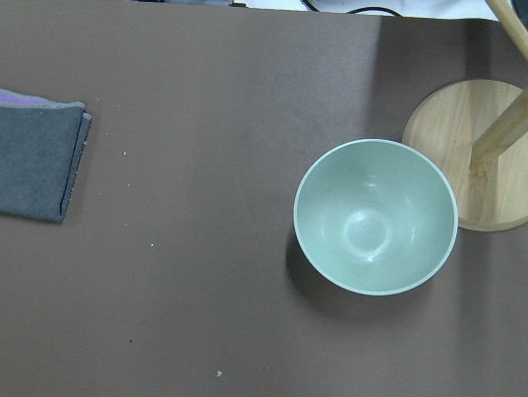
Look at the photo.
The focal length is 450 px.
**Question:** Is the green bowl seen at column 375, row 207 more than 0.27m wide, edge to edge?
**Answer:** No

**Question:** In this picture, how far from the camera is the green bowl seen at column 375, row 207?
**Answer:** Approx. 42.7cm

